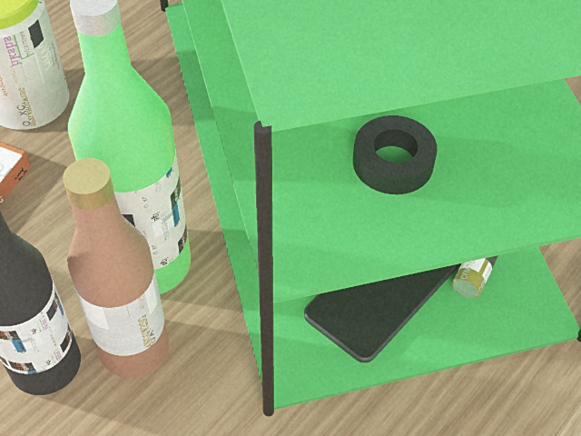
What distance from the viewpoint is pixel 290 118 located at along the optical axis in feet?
1.454

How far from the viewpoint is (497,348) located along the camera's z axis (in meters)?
0.748

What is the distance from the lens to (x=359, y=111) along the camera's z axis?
1.472ft

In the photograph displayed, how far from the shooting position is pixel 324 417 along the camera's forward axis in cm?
71.4

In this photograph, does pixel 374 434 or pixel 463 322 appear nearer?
pixel 374 434

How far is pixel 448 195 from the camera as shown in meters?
0.630

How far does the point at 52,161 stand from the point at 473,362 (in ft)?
1.476

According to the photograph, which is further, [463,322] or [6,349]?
[463,322]

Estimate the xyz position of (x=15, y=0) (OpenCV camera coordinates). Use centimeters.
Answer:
(-24.8, -19.6, 79.1)

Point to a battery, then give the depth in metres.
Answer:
(473, 276), 0.760 metres

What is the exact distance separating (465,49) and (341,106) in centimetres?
8.1

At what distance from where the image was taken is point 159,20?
996 millimetres

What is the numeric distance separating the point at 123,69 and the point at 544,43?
27.9cm

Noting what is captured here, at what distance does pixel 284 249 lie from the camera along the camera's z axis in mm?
601

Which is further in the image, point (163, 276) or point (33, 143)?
point (33, 143)

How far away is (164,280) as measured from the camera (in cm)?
76.8

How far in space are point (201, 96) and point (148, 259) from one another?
0.323 m

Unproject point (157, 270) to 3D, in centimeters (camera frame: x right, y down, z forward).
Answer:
(-11.4, 4.5, 75.2)
